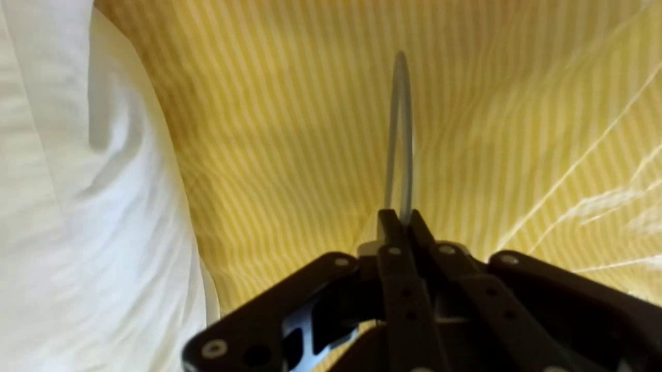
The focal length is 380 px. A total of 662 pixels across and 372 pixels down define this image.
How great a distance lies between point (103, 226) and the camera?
149 mm

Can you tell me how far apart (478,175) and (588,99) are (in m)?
0.059

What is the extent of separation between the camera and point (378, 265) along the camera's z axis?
0.395 feet

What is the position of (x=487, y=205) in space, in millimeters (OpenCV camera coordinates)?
(81, 9, 201)

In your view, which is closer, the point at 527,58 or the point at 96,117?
the point at 96,117

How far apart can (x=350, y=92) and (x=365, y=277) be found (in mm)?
138

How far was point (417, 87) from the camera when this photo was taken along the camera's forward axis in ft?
0.736

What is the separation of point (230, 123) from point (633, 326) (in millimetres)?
216

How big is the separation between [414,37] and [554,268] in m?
0.144

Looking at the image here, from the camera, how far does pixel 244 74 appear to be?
22.5cm

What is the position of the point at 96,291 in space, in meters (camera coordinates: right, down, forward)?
(-0.102, 0.044, 0.163)

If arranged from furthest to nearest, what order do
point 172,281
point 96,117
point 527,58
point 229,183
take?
point 229,183
point 172,281
point 527,58
point 96,117

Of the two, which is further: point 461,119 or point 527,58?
point 461,119

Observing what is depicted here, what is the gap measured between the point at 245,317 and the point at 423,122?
0.169 m

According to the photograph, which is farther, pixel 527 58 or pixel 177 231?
pixel 177 231

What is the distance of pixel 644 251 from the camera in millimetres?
302

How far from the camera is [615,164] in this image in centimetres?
22.8

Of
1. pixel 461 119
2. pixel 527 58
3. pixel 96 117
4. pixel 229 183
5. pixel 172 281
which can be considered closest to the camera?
pixel 96 117

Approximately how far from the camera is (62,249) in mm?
137

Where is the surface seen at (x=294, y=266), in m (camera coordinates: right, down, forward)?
(-0.032, 0.063, 0.305)

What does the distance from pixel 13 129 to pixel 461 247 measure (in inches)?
5.65

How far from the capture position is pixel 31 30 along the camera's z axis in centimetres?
11.3

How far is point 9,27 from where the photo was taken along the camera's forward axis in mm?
107
